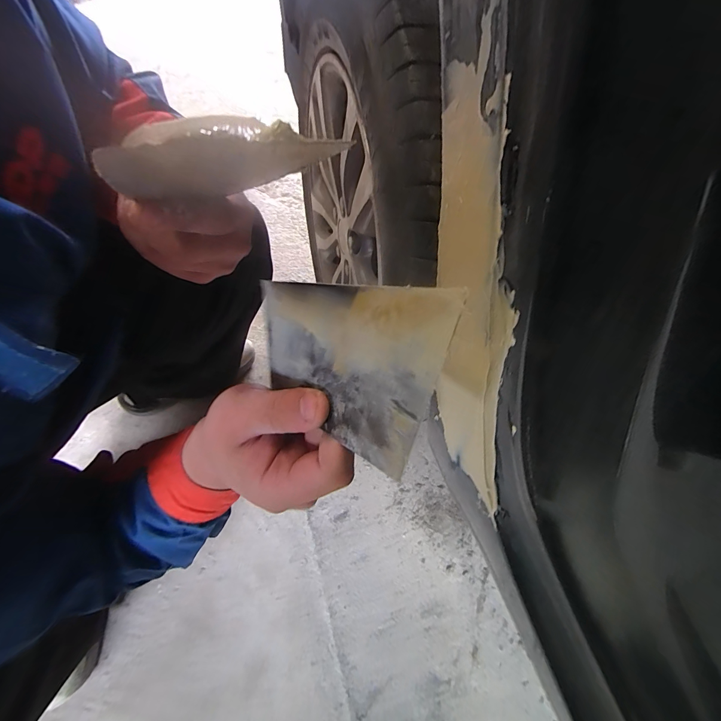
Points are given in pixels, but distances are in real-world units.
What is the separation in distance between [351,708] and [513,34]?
2.317ft

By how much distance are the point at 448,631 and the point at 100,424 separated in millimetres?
779

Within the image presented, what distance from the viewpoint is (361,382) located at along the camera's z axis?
0.14 meters

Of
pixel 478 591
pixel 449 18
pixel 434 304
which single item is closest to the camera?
pixel 434 304

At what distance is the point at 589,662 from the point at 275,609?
50.0 cm

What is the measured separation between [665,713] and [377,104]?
42.3 cm

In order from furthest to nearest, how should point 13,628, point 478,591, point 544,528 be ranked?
1. point 478,591
2. point 13,628
3. point 544,528

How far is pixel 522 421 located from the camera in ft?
0.56

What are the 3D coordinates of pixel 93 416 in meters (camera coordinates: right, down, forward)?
(-0.575, 0.120, 0.723)

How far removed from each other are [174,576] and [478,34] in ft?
2.44

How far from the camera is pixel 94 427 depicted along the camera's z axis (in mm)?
718

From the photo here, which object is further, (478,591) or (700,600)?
(478,591)

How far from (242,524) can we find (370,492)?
0.24 m

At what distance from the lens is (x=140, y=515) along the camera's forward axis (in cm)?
27.3

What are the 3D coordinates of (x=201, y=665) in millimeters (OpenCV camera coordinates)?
(-241, 461, 508)

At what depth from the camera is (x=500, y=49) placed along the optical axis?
111mm

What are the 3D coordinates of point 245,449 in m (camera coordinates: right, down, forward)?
(-0.063, 0.049, 0.184)

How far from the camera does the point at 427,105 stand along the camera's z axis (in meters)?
0.24

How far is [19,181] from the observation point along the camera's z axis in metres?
0.23

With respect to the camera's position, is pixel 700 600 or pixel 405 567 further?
pixel 405 567

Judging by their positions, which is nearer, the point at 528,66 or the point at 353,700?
the point at 528,66

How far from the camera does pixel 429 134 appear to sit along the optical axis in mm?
245

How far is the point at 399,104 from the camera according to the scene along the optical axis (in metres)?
0.26
